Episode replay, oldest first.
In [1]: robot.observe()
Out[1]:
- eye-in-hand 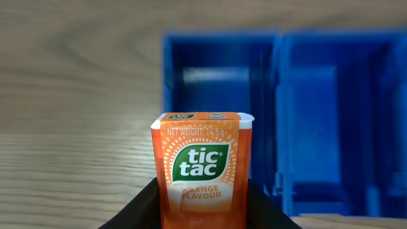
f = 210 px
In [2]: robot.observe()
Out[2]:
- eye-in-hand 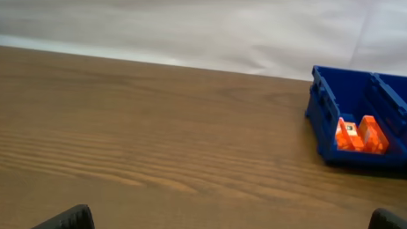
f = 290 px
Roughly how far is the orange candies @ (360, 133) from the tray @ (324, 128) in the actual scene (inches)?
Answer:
around 2.6 in
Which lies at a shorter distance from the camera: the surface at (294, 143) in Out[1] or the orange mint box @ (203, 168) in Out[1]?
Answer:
the orange mint box @ (203, 168) in Out[1]
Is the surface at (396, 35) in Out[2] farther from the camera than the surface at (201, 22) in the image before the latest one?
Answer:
yep
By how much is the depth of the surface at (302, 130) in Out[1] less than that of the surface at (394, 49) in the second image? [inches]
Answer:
11.0 in
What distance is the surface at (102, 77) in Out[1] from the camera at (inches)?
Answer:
around 10.1 in
